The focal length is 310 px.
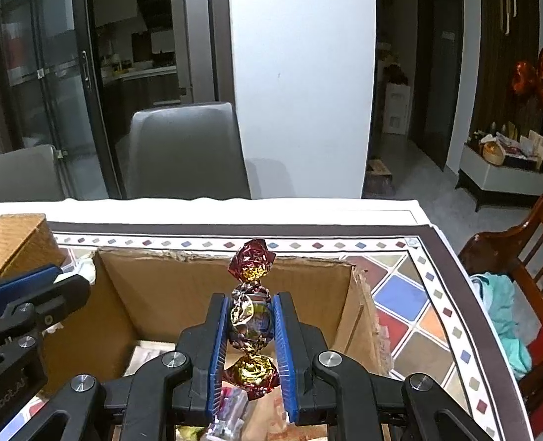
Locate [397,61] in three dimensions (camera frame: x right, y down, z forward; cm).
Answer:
(153.3, -188.1, 307.9)

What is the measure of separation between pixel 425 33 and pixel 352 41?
227.0cm

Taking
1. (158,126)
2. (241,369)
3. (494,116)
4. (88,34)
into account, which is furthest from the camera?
(494,116)

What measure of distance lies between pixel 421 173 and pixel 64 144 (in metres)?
2.703

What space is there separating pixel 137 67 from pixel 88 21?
231.1cm

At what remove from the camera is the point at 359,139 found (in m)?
1.316

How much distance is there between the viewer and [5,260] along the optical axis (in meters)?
0.309

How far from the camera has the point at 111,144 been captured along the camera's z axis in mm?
1490

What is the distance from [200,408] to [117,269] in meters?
0.229

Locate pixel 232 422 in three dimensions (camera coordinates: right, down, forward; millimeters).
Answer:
(-33, 190, 241)

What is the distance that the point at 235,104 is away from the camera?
1232 mm

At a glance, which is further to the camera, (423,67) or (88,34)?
(423,67)

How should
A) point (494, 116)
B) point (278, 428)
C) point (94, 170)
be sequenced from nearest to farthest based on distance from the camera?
1. point (278, 428)
2. point (94, 170)
3. point (494, 116)

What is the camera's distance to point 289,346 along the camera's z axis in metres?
0.085

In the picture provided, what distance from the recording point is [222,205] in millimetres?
601

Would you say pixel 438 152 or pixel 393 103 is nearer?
pixel 438 152

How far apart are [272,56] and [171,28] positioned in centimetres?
264.5

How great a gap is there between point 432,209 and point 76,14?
2454mm

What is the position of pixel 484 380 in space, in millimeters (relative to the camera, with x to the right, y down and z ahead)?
(264, 193, 266)

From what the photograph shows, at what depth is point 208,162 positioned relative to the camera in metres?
0.963

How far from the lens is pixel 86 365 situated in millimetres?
210

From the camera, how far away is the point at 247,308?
0.109 metres

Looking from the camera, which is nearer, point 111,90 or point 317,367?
point 317,367
